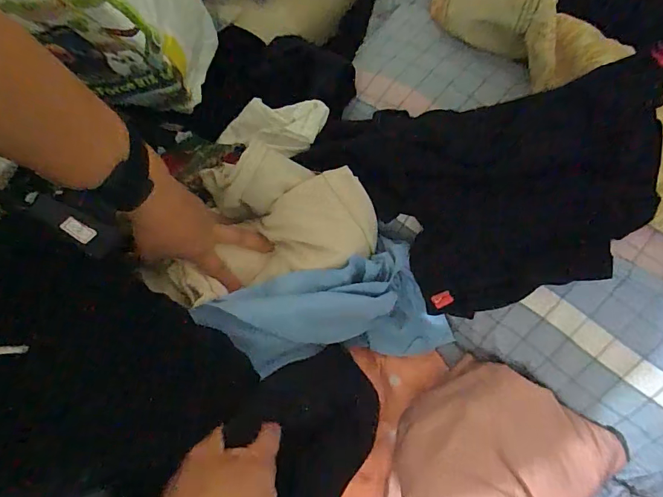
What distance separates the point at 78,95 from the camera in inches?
11.72

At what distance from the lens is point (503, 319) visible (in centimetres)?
44.9

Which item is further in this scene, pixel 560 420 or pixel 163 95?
pixel 163 95

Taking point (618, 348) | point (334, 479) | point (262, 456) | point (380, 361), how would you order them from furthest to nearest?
point (380, 361) > point (334, 479) > point (618, 348) > point (262, 456)

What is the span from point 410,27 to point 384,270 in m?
0.32

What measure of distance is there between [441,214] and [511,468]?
0.826ft

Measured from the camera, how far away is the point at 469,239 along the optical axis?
45.1cm

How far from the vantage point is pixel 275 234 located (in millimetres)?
476

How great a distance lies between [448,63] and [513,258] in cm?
24.3

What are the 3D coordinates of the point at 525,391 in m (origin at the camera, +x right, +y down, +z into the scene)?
(0.196, 0.143, 0.436)

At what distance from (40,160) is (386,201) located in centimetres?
31.8

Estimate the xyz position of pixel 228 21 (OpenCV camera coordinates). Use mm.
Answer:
(-159, -352, 643)

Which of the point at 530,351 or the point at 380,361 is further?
the point at 380,361

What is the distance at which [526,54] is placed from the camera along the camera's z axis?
473mm

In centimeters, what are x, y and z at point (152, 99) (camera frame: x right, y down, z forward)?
(-21.4, -17.9, 50.3)

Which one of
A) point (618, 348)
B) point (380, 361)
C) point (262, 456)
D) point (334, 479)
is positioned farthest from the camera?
point (380, 361)

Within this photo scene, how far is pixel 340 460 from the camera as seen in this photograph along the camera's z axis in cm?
47.3

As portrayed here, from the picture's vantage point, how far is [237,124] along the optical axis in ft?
1.83

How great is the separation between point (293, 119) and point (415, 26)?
0.20 metres

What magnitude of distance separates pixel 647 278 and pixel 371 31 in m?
0.46

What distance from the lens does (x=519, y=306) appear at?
0.44m

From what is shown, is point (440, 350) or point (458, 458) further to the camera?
point (440, 350)

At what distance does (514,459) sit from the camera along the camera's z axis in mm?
410
